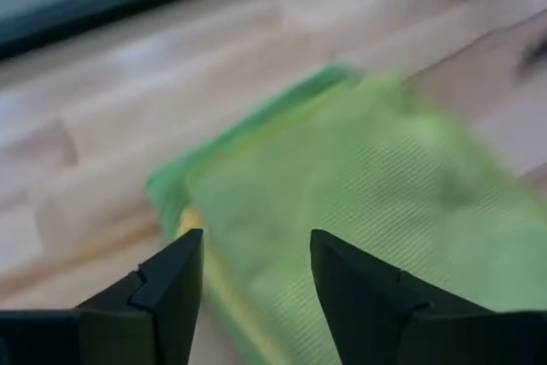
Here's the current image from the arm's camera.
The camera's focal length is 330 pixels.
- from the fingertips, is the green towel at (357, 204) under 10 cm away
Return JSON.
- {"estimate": true}
